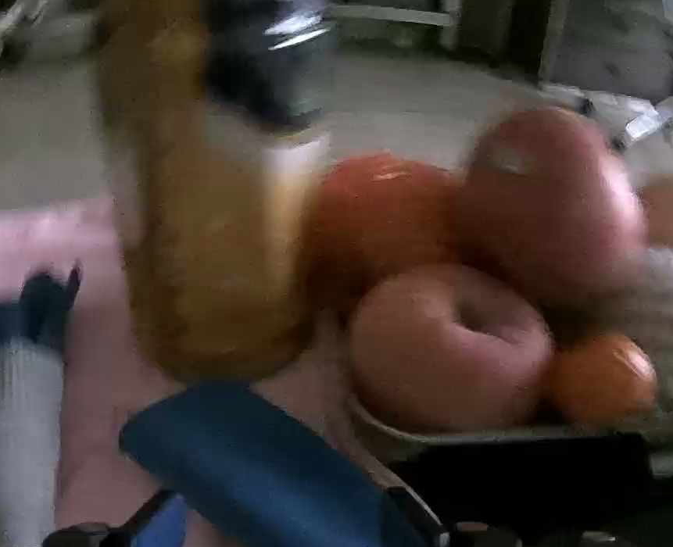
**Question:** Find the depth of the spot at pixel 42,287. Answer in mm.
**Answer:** about 246 millimeters

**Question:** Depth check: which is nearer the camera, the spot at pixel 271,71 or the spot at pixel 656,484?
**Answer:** the spot at pixel 271,71

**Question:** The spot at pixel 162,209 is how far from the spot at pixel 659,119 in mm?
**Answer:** about 1690 millimeters

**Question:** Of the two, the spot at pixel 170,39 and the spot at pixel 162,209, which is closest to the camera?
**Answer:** the spot at pixel 170,39

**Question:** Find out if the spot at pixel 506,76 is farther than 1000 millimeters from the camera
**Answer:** yes

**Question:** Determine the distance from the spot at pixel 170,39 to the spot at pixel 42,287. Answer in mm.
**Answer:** about 142 millimeters

